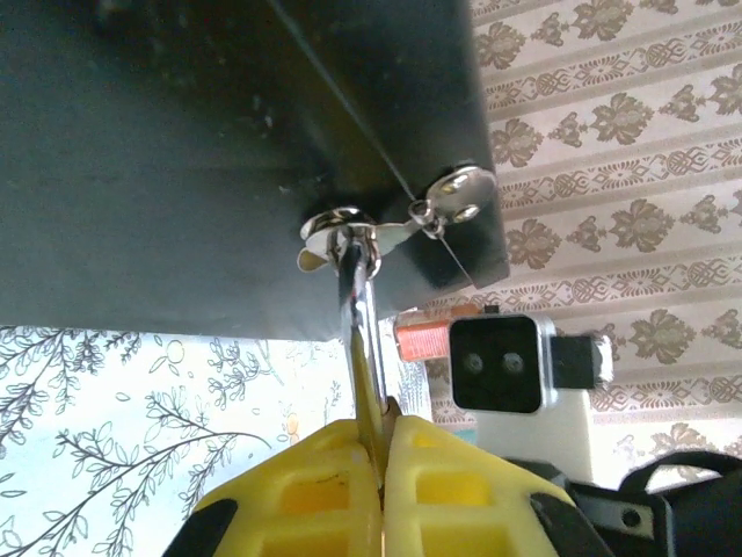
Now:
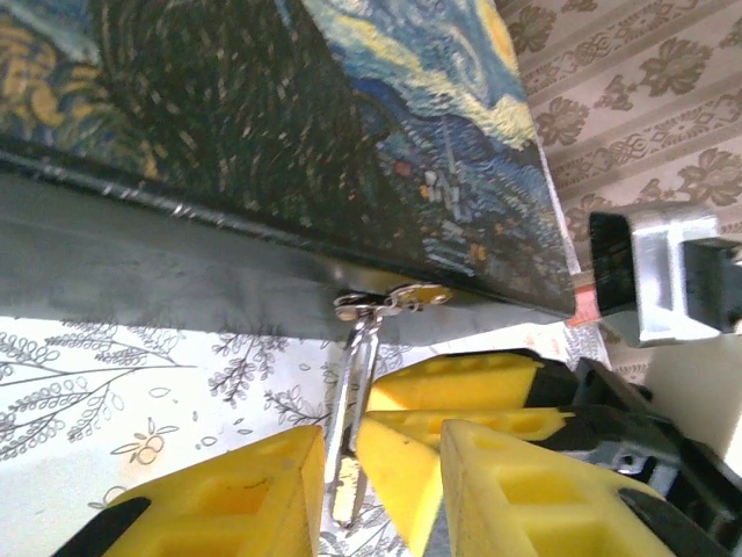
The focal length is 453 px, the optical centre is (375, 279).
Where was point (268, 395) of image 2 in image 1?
[62, 436]
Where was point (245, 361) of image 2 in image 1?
[33, 387]
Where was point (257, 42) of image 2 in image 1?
out of view
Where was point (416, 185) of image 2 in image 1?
hidden
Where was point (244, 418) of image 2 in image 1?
[15, 473]
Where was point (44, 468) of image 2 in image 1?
out of view
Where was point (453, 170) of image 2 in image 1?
hidden
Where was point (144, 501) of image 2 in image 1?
on the gripper
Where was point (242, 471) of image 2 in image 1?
on the gripper
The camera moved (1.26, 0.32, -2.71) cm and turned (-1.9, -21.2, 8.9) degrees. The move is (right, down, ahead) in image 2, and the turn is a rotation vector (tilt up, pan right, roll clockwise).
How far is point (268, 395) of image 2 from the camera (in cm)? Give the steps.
Match in image 1: (62, 436)
Lens distortion: small
Without the rotation = (62, 436) rotated by (1.9, 21.2, -8.9) degrees = (289, 425)
Parallax in y = 425 - 395 = 30 px
Pixels from centre = 425 - 279 = 146 px
Depth = (focal length * move down - pixels from centre * move ahead) / parallax = (453 * 0.32 - 146 * (-2.71)) / 30 = (144.96 - (-395.66)) / 30 = 540.62 / 30 = 18.0 cm
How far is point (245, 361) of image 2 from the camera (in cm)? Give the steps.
Match in image 1: (33, 387)
Lens distortion: small
Without the rotation = (33, 387) rotated by (1.9, 21.2, -8.9) degrees = (262, 386)
Parallax in y = 386 - 361 = 25 px
Pixels from centre = 386 - 279 = 107 px
Depth = (focal length * move down - pixels from centre * move ahead) / parallax = (453 * 0.32 - 107 * (-2.71)) / 25 = (144.96 - (-289.97)) / 25 = 434.93 / 25 = 17.4 cm
